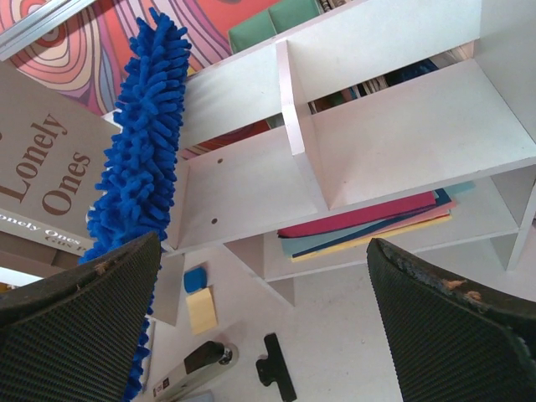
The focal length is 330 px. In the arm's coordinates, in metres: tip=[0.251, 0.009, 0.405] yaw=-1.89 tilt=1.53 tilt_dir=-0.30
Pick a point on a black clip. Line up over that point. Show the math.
Black clip: at (272, 370)
Going straight down, the gripper lands at: (347, 334)
Offset right in the image ≈ -0.171 m
Offset up in the image ≈ 0.027 m (as if seen from straight overhead; perspective puts the point's pixel below the landing spot)
Image right, in the arm's axes = (cos(yaw), sin(yaw)) = (cos(-1.89), sin(-1.89)) = (-0.314, -0.949)
Image up, in the arm's axes = (-sin(yaw), cos(yaw)) = (0.949, -0.314)
Move = offset right × image right + offset up × image up = -0.171 × (-0.314, -0.949) + 0.027 × (0.949, -0.314) = (0.079, 0.154) m
Goal = tip + move = (0.251, 0.009) + (0.079, 0.154) = (0.330, 0.163) m
Distance to move = √(0.079² + 0.154²) = 0.173 m
Lined up before the move (within 0.02 m)? 0.173 ≥ 0.02, so no
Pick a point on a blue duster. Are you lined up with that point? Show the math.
Blue duster: at (132, 207)
Going straight down, the gripper lands at: (347, 334)
Offset right in the image ≈ -0.135 m
Offset up in the image ≈ 0.083 m
Image right, in the arm's axes = (cos(yaw), sin(yaw)) = (cos(-1.89), sin(-1.89)) = (-0.314, -0.949)
Image up, in the arm's axes = (-sin(yaw), cos(yaw)) = (0.949, -0.314)
Move = offset right × image right + offset up × image up = -0.135 × (-0.314, -0.949) + 0.083 × (0.949, -0.314) = (0.121, 0.102) m
Goal = tip + move = (0.251, 0.009) + (0.121, 0.102) = (0.372, 0.111) m
Distance to move = √(0.121² + 0.102²) = 0.158 m
Lined up (within 0.02 m)? 0.158 ≥ 0.02, so no
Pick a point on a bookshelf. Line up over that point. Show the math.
Bookshelf: at (455, 125)
Going straight down, the gripper lands at: (347, 334)
Offset right in the image ≈ 0.132 m
Offset up in the image ≈ 0.181 m
Image right, in the arm's axes = (cos(yaw), sin(yaw)) = (cos(-1.89), sin(-1.89)) = (-0.314, -0.949)
Image up, in the arm's axes = (-sin(yaw), cos(yaw)) = (0.949, -0.314)
Move = offset right × image right + offset up × image up = 0.132 × (-0.314, -0.949) + 0.181 × (0.949, -0.314) = (0.130, -0.182) m
Goal = tip + move = (0.251, 0.009) + (0.130, -0.182) = (0.381, -0.173) m
Distance to move = √(0.130² + (-0.182)²) = 0.224 m
Lined up before the move (within 0.02 m)? 0.224 ≥ 0.02, so no
